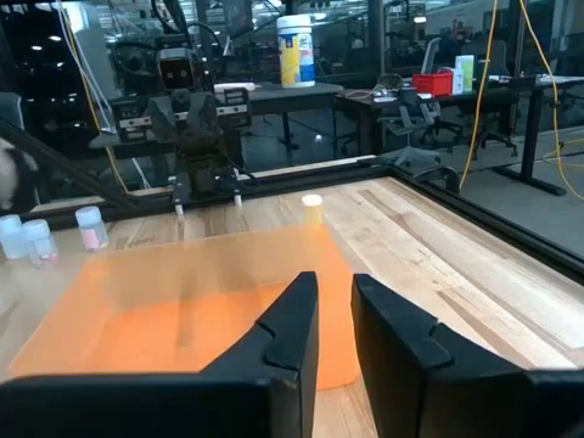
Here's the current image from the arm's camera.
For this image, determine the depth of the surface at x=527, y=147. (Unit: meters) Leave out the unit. 3.121
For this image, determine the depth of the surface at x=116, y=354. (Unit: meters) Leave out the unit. 0.371
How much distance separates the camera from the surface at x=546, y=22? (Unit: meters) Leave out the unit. 3.677
